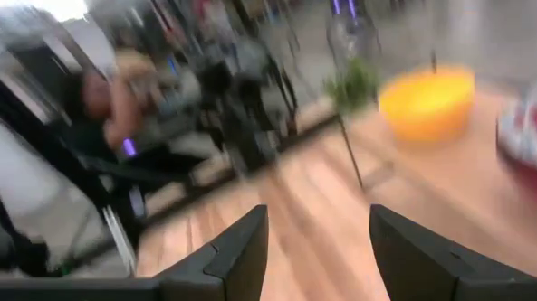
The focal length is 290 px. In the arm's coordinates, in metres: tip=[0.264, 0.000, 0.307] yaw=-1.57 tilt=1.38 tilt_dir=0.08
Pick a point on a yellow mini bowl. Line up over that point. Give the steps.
Yellow mini bowl: at (419, 114)
Spot straight below the gripper: below the picture
Error right in the picture ≈ 0.113 m
Error up in the picture ≈ 0.252 m
Picture right, in the arm's axes = (cos(yaw), sin(yaw)) = (cos(-1.57), sin(-1.57)) = (0.001, -1.000)
Picture up, in the arm's axes = (-sin(yaw), cos(yaw)) = (1.000, 0.001)
Move = error right · picture right + error up · picture up = 0.113 · (0.001, -1.000) + 0.252 · (1.000, 0.001) = (0.252, -0.113) m
New position = tip + move = (0.264, 0.000) + (0.252, -0.113) = (0.516, -0.113) m
Distance to move = √(0.252² + (-0.113)²) = 0.276 m
Already lined up (within 0.02 m)? 0.276 ≥ 0.02, so no
